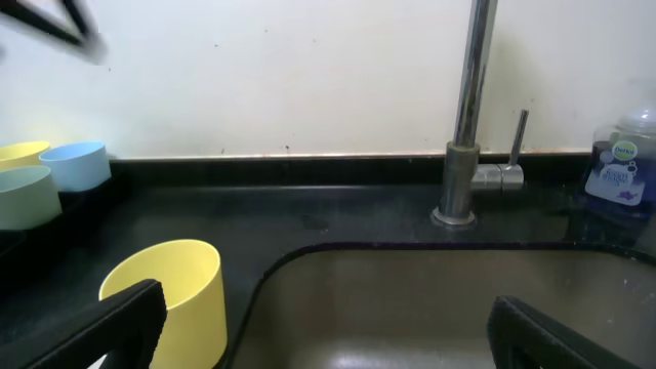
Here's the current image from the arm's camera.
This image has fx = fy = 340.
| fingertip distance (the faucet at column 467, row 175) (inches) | 14 |
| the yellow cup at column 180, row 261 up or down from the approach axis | down |
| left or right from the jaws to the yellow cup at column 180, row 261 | left |
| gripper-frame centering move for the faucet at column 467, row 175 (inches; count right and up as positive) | (6, -4) |
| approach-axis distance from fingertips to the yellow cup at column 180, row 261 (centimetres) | 14 |
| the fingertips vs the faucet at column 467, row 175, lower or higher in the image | lower |
